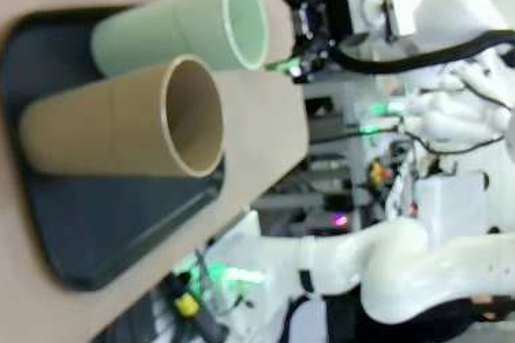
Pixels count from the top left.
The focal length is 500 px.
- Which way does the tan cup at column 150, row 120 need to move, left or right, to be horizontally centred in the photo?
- right
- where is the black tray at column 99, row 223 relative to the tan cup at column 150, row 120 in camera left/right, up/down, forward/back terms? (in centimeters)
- left: 8.1 centimetres / down: 7.4 centimetres / forward: 16.6 centimetres
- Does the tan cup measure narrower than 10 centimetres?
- yep
